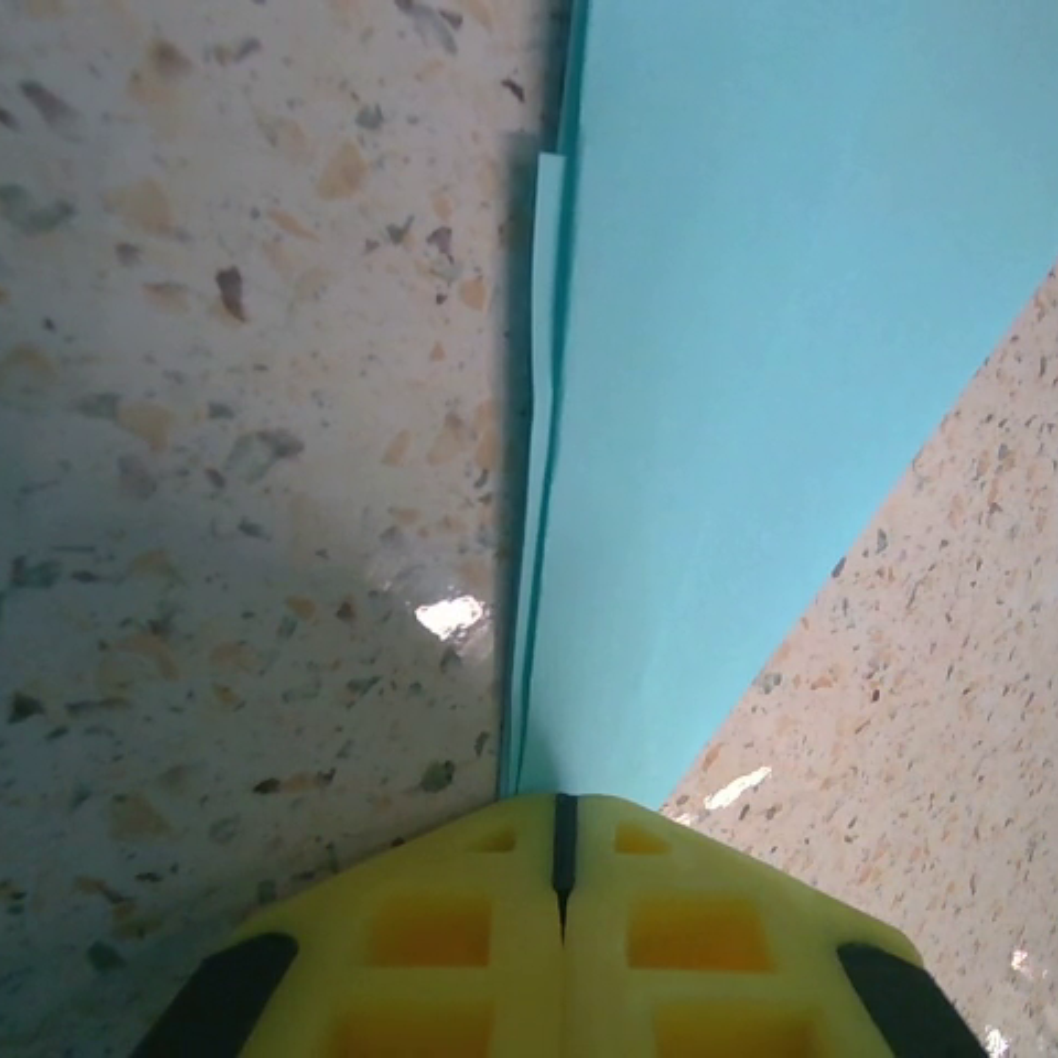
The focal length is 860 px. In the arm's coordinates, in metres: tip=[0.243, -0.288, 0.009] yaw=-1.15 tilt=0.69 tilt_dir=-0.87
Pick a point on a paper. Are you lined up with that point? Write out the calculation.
Paper: pixel (814, 199)
Where the gripper would land if lowered straight down: (550, 830)
Gap right in the image ≈ 0.038 m
Gap up in the image ≈ 0.067 m
Image right, in the arm's axes = (cos(yaw), sin(yaw)) = (cos(-1.15), sin(-1.15)) = (0.408, -0.913)
Image up, in the arm's axes = (-sin(yaw), cos(yaw)) = (0.913, 0.408)
Move = gap right * image right + gap up * image up = 0.038 * (0.408, -0.913) + 0.067 * (0.913, 0.408) = (0.077, -0.007) m
Goal = tip + move = (0.243, -0.288) + (0.077, -0.007) = (0.320, -0.295) m
Length of the move = sqrt(0.077^2 + (-0.007)^2) = 0.077 m
Lined up (within 0.02 m)? 0.077 >= 0.02, so no
